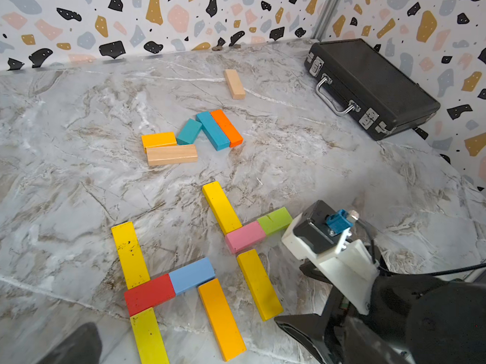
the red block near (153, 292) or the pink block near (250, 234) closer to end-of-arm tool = the red block
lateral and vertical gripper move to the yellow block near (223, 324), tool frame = right: 0.4 cm / down: 19.5 cm
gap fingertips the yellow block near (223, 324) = 24.5 cm
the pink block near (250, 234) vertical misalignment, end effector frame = down: 14.1 cm
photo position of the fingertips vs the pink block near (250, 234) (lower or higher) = lower
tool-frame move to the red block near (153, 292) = left: 8.8 cm / down: 16.4 cm / forward: 17.0 cm
